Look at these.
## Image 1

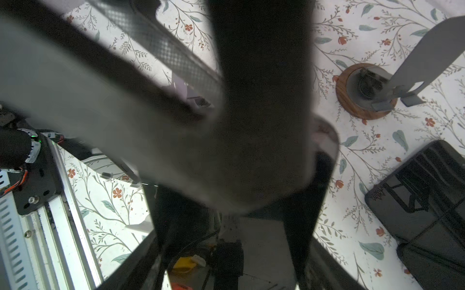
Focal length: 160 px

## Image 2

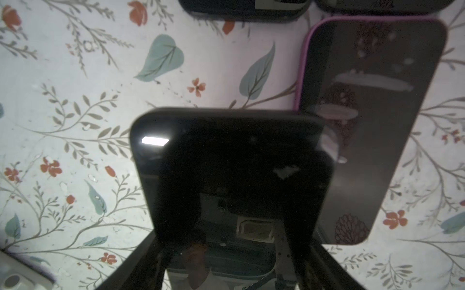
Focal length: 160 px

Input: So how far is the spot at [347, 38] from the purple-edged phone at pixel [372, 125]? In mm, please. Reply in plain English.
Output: As the crow flies, the spot at [347, 38] to the purple-edged phone at pixel [372, 125] is 51 mm.
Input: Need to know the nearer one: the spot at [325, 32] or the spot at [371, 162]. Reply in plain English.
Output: Comparing how far the spot at [325, 32] and the spot at [371, 162] are from the camera, the nearer is the spot at [325, 32].
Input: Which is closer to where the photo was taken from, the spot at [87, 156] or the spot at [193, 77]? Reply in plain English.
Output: In the depth comparison of the spot at [87, 156] and the spot at [193, 77], the closer one is the spot at [193, 77].
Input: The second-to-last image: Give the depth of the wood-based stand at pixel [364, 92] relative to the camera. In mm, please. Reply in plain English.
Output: The depth of the wood-based stand at pixel [364, 92] is 258 mm.
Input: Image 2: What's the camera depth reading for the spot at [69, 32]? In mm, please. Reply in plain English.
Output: In camera coordinates, the spot at [69, 32] has a depth of 97 mm.
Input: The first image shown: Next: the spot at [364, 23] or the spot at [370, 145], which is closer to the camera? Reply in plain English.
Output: Of the spot at [364, 23] and the spot at [370, 145], the shallower in depth is the spot at [370, 145].
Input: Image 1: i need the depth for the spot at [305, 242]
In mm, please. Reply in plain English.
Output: The spot at [305, 242] has a depth from the camera of 68 mm.
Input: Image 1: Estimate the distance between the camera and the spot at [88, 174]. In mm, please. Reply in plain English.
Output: Along the camera's viewing axis, the spot at [88, 174] is 277 mm out.
